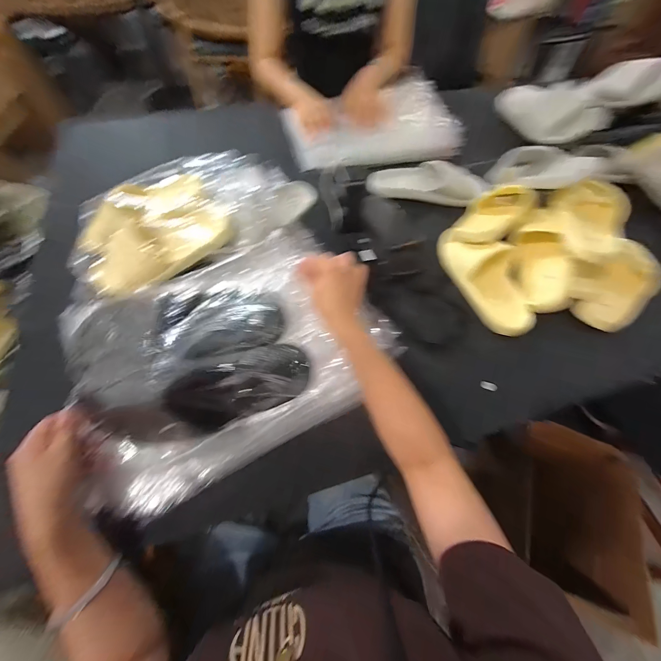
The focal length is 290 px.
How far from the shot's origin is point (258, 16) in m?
0.878

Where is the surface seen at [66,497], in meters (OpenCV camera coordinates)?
(-0.305, 0.193, 0.332)

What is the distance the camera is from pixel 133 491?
0.360m

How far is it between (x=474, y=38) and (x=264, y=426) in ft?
6.375

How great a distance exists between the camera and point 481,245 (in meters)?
0.568

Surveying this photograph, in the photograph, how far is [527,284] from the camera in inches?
20.85

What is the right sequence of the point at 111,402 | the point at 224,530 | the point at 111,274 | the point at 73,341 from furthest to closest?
the point at 224,530 → the point at 111,274 → the point at 73,341 → the point at 111,402

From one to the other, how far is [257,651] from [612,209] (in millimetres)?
831

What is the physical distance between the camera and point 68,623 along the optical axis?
0.935ft

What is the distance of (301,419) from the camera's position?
42.3 centimetres

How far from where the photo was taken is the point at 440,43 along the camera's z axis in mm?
1320

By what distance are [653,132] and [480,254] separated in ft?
2.068

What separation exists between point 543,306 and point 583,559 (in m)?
0.905

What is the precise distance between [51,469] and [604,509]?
4.206ft

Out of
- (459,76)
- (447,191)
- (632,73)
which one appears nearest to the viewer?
(447,191)

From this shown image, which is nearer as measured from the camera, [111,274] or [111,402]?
[111,402]

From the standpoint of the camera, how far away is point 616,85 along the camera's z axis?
0.752 meters

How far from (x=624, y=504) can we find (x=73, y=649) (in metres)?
1.188

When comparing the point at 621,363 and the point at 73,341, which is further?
the point at 621,363

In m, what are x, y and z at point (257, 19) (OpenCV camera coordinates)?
(-0.223, -0.956, 0.882)

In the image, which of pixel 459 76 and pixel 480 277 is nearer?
pixel 480 277

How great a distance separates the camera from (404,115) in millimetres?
787

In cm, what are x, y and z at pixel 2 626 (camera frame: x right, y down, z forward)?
(-40.9, 36.9, 35.8)
